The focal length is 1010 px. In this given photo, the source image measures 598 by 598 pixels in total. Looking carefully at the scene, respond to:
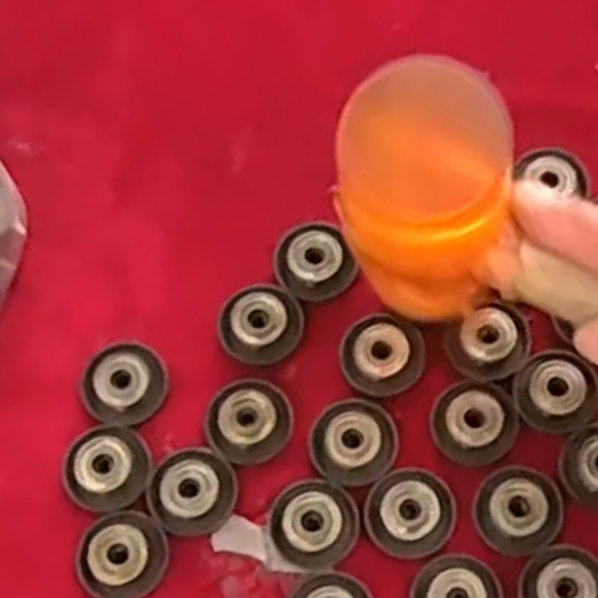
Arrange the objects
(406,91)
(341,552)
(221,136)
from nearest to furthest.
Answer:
(406,91) → (341,552) → (221,136)

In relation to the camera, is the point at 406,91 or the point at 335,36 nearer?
the point at 406,91

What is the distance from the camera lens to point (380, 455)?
379 millimetres

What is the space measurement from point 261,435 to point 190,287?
70 millimetres

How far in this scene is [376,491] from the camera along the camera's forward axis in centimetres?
37.6

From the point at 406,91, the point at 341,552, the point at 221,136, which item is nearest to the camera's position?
the point at 406,91

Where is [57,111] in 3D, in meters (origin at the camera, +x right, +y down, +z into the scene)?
(-0.101, -0.078, 0.451)

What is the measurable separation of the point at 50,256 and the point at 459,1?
21.1 centimetres

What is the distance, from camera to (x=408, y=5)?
463 millimetres

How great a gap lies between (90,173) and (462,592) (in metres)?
0.23

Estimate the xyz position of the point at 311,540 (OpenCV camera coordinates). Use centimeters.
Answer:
(0.4, 8.9, 36.5)

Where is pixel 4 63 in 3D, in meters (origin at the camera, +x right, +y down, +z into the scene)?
(-0.125, -0.099, 0.463)

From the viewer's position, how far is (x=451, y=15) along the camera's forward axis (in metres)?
0.46

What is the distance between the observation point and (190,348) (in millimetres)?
408

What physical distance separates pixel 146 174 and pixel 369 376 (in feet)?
0.42

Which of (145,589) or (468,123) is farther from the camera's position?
(145,589)

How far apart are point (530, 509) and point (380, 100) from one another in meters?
0.16

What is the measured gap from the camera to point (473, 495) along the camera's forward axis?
0.37 m

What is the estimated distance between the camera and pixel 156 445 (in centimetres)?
39.5

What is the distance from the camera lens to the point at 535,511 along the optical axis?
35.8cm

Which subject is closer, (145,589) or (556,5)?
(145,589)

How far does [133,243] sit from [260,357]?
7.2cm

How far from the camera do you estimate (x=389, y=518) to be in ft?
1.19
